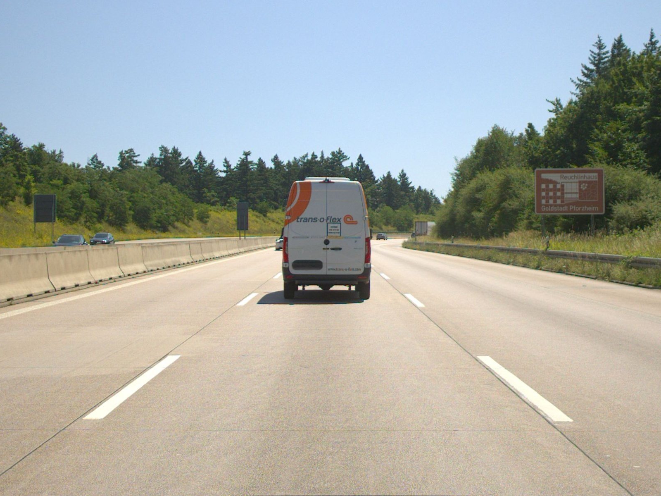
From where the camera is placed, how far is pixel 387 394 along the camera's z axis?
12.9 meters

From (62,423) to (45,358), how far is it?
5617mm

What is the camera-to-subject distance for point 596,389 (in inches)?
528

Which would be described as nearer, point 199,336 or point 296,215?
point 199,336

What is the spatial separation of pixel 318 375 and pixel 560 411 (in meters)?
3.26

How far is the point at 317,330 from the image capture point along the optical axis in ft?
68.3

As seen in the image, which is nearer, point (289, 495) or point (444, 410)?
point (289, 495)

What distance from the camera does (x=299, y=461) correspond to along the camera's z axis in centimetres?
919

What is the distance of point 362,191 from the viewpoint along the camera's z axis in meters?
29.4

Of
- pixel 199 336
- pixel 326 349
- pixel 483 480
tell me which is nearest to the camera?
pixel 483 480

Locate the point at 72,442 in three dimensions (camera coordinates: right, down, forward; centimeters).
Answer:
(-180, 135, 989)

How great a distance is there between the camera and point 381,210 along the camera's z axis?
29471 mm

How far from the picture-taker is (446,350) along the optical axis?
17.8 m

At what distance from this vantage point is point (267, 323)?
2272cm

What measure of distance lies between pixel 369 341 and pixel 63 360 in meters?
4.61

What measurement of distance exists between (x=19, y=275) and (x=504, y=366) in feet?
58.5

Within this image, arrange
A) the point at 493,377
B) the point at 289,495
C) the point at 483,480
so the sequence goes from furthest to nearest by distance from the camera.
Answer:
the point at 493,377
the point at 483,480
the point at 289,495

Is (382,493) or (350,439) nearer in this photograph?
(382,493)

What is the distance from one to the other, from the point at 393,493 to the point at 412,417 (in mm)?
3240

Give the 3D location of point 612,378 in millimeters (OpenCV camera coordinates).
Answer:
(2869, 1321, 14356)

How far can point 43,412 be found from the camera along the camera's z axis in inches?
453

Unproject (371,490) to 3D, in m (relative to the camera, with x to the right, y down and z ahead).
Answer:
(0.24, 1.40, 8.25)

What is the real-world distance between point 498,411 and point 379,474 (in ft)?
10.3
